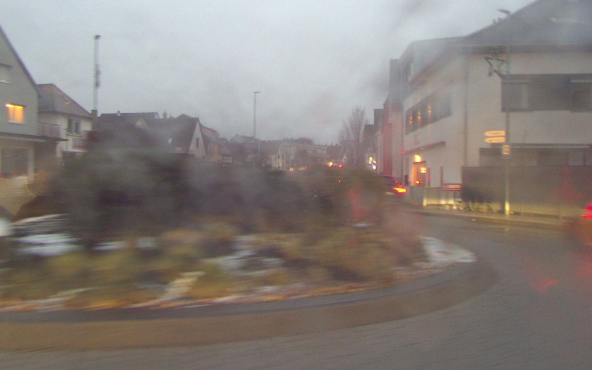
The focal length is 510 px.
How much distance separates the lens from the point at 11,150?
1450 inches

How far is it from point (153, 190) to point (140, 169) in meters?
0.27

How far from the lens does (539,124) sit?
25.9 metres

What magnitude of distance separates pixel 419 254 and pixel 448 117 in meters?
20.9

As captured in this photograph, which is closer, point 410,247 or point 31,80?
point 410,247

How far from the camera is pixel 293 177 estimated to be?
10.2m

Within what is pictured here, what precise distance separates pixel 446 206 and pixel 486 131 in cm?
419

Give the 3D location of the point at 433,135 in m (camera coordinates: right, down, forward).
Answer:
(7.72, -2.74, 30.33)

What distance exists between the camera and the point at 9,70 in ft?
119

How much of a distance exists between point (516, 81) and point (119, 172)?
24.8 m

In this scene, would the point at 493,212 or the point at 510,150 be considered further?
the point at 510,150

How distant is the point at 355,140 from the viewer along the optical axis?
45.7 metres

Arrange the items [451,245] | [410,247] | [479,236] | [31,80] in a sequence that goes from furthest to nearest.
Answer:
[31,80] > [479,236] > [451,245] > [410,247]

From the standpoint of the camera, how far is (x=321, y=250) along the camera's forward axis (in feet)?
22.0

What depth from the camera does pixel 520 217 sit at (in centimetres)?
1971

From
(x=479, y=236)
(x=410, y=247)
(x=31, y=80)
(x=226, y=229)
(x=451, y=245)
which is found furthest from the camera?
(x=31, y=80)

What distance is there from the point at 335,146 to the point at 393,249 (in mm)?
39201

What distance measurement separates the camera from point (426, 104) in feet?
105

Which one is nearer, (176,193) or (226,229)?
(176,193)

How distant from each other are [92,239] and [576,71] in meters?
25.8

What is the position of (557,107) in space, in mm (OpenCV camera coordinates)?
(12224, -3573, 25847)

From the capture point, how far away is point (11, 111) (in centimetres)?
3699

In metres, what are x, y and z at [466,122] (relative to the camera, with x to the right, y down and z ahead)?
(8.16, -2.93, 25.91)
